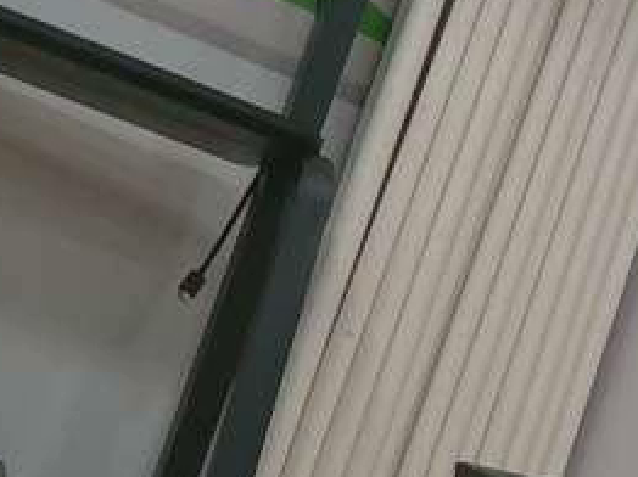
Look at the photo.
Estimate depth: point 429,351. Tell me briefly.

The scene depth at point 429,351 is 1117 mm.

What's the camera's distance to point 161,45? Use a full sentence.

From the viewpoint of this photo, point 161,45 is 1129 mm away.

More than 540 mm between the camera and point 74,13? Answer yes or no.

Yes.

In this picture, how far from the camera is point 76,295? Tell me briefly.

Point 76,295 lies at roughly 1111 mm from the camera.

What's the distance to point 174,79 from the camera position? Tell me briefly.

Looking through the camera, point 174,79 is about 823 mm away.

Does point 84,234 lie beyond 2000 mm of the camera? Answer yes or no.

No.

